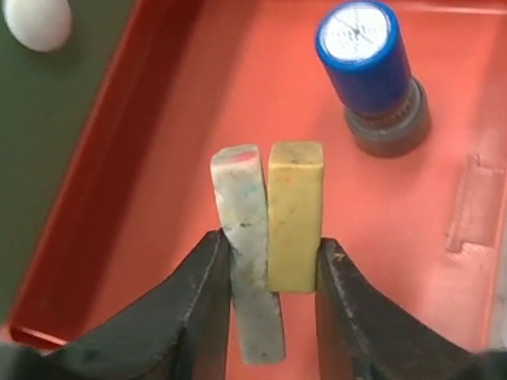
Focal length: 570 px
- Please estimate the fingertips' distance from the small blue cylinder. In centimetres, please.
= 6.6
